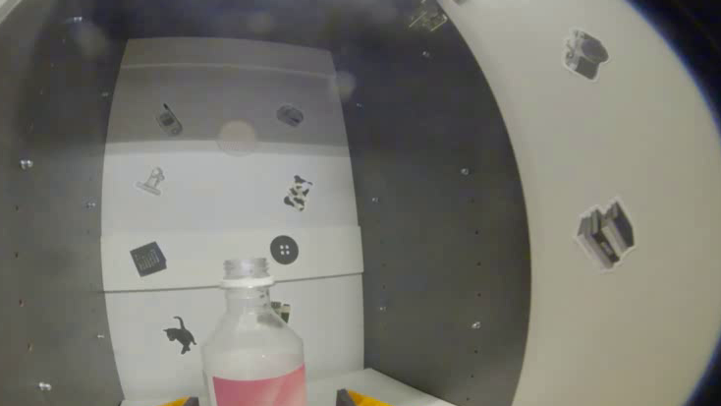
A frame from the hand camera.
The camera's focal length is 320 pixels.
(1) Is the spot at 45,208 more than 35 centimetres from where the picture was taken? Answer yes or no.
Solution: No
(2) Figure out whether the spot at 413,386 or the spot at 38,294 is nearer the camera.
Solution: spot at 38,294
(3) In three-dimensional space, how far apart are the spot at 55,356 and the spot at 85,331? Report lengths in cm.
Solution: 9
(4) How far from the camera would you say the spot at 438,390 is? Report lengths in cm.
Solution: 31
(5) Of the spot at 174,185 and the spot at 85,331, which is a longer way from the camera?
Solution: spot at 174,185
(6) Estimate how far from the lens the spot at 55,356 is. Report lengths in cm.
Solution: 12
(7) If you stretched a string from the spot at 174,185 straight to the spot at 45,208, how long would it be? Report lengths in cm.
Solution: 23
